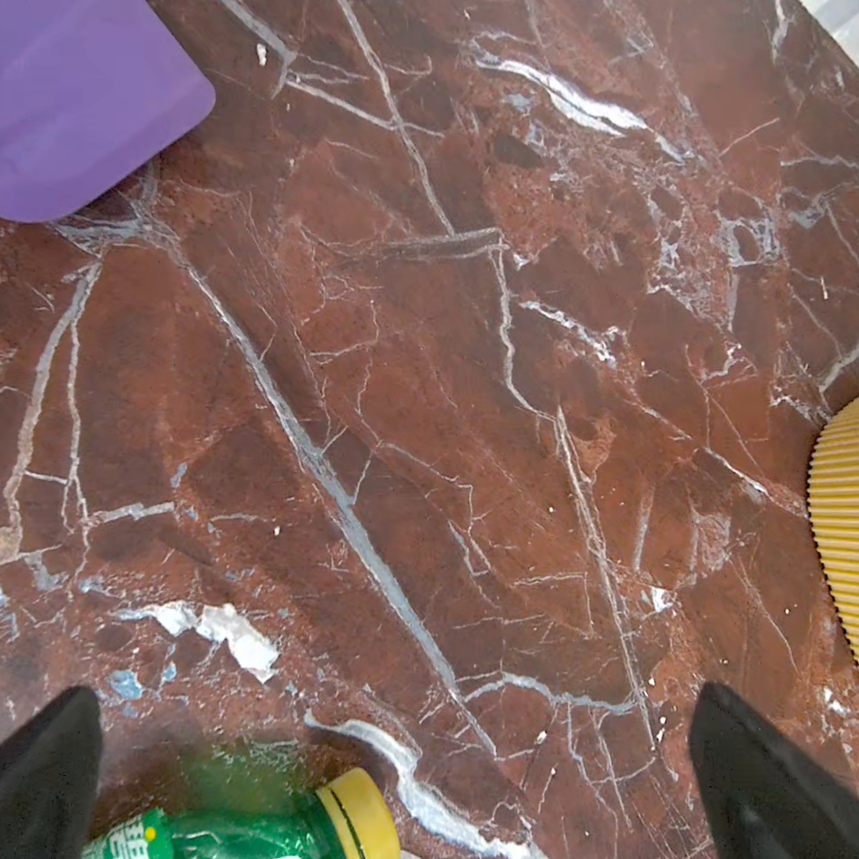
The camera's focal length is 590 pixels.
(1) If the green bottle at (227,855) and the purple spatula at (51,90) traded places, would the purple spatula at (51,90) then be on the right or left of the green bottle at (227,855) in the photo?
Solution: Right
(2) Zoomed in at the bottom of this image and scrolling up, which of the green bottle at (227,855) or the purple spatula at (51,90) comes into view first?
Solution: The green bottle
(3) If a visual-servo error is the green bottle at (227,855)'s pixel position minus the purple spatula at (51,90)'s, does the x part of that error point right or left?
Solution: Right
